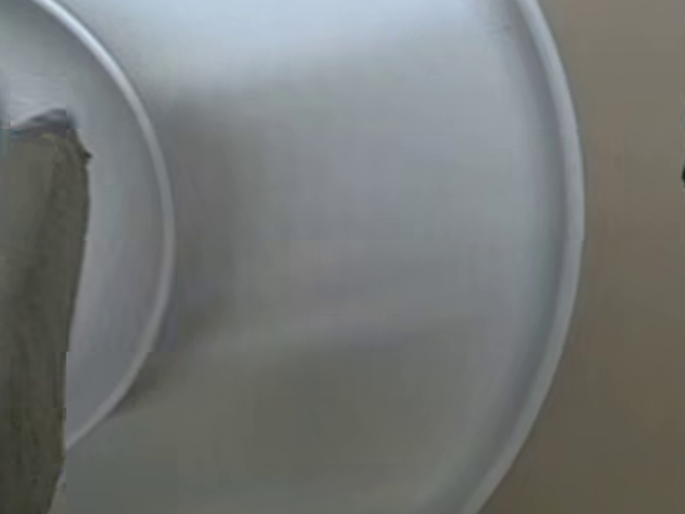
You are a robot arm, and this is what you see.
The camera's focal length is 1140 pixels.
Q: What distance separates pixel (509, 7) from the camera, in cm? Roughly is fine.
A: Roughly 26 centimetres.
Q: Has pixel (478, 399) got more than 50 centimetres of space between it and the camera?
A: Nope.
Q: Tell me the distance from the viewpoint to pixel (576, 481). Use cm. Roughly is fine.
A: Roughly 31 centimetres.
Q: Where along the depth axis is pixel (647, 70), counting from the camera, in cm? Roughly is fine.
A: Roughly 29 centimetres.
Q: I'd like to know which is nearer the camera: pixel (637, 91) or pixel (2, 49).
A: Pixel (2, 49).
